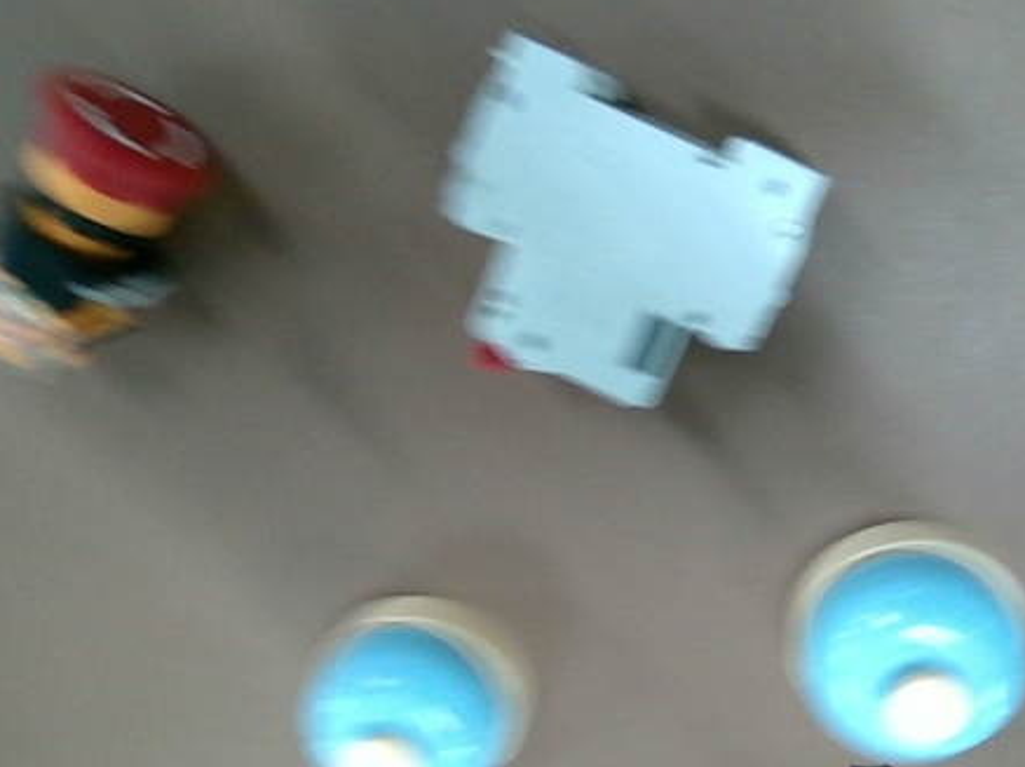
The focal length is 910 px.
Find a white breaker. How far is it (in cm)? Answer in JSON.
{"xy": [643, 240], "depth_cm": 20.4}
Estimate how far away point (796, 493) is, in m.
0.256
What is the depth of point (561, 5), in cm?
22.1
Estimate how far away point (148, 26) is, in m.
0.236
